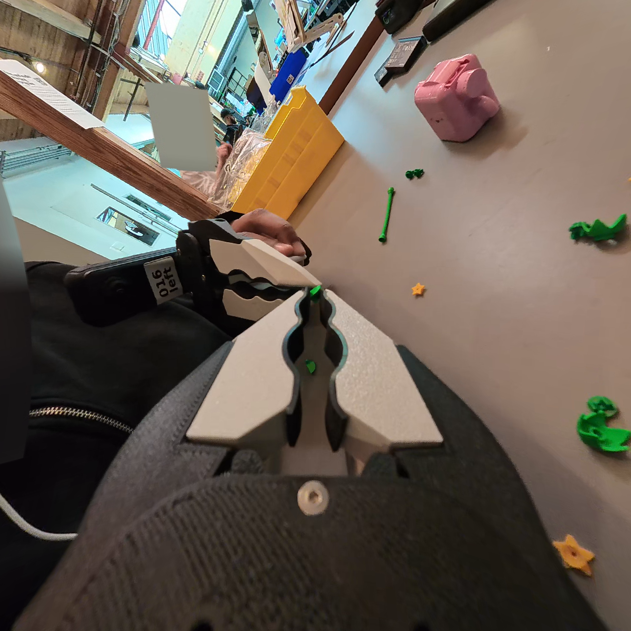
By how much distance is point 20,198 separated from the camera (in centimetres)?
329.2

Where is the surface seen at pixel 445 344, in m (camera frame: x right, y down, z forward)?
(0.081, 0.018, 0.165)

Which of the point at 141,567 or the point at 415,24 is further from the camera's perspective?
the point at 415,24

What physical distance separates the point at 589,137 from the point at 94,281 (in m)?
0.320

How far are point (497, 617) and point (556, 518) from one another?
0.097m

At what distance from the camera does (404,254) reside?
22.8cm

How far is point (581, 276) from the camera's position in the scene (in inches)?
4.95

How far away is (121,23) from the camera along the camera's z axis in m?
4.045

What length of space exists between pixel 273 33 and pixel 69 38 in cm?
314.0

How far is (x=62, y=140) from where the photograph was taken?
1.470 meters

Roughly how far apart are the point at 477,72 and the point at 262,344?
24.1cm

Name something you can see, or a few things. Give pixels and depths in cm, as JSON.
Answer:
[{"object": "yellow bin", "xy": [293, 150], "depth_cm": 46.3}, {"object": "pink box", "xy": [455, 97], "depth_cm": 20.2}, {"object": "green bar", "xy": [386, 215], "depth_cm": 26.8}]

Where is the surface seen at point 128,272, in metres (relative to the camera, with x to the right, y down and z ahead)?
(-0.145, -0.033, 0.205)

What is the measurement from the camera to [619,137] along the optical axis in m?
0.138

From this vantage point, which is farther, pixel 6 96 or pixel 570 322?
pixel 6 96

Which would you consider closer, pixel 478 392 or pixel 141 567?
pixel 141 567

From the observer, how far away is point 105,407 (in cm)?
22.9

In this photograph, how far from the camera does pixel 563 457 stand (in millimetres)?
106
